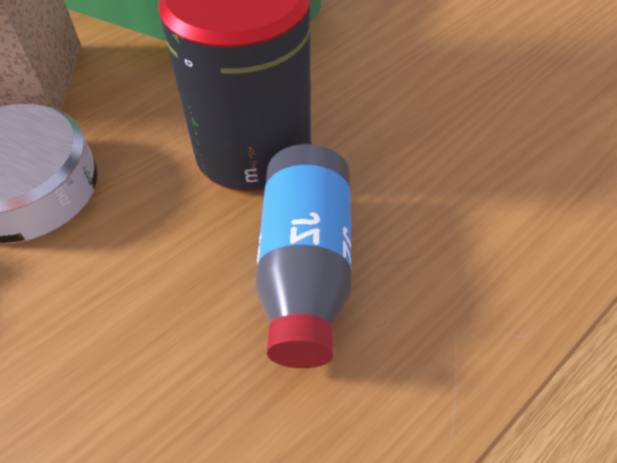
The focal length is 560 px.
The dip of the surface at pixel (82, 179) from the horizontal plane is 90°.
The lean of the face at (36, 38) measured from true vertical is 0°.
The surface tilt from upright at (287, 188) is 67°.
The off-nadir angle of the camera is 36°.
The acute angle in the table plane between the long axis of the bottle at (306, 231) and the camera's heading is 3°.
